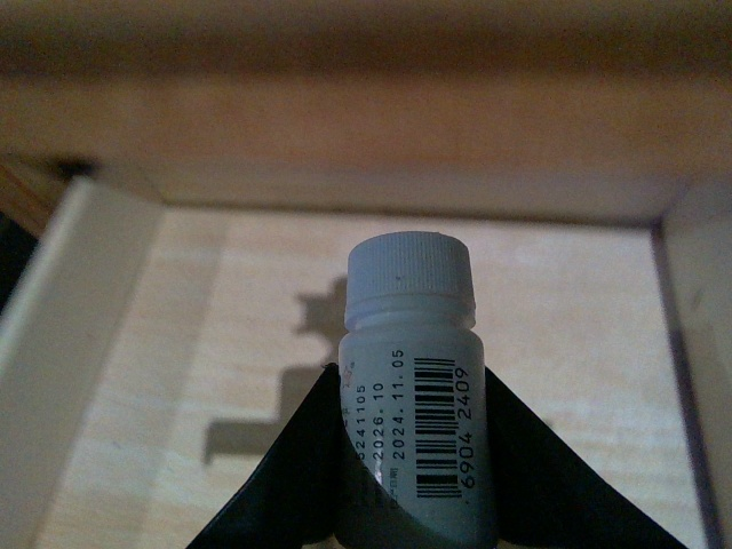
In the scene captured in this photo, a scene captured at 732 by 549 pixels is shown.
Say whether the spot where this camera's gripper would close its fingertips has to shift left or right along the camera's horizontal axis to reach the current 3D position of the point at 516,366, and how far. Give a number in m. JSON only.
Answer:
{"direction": "right", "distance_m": 0.076}

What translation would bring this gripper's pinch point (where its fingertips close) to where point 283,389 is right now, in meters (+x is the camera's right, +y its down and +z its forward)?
(-0.055, 0.040, 0.158)

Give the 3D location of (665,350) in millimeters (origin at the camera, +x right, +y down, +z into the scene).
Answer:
(164, 39, 248)

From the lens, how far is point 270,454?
2.73 inches

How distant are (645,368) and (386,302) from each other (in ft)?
0.731

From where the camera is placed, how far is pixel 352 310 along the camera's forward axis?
89 millimetres

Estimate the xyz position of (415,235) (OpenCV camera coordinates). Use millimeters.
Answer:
(10, -9, 90)

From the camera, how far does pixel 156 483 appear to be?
24.2 centimetres

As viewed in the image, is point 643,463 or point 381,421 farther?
point 643,463

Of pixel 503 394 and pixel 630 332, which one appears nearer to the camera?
pixel 503 394

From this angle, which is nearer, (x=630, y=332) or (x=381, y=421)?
(x=381, y=421)

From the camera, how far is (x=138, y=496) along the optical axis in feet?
0.785

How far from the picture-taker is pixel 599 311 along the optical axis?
0.260 metres

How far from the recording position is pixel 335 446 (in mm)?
77

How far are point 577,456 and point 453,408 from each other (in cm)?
2.0

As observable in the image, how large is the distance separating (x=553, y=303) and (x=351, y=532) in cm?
22.4

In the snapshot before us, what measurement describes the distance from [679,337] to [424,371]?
235 mm

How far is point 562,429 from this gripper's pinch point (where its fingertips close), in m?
0.175

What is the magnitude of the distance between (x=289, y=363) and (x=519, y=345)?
132 mm

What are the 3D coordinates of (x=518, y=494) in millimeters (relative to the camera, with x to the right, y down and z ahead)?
(24, 34, 72)

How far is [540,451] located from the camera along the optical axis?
0.231 feet

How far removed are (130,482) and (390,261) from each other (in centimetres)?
23.3

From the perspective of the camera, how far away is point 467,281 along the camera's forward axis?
0.298 ft

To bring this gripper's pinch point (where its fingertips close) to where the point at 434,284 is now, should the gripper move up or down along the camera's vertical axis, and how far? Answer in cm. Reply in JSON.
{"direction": "up", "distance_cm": 2.2}

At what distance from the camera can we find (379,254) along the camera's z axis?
9.0 centimetres
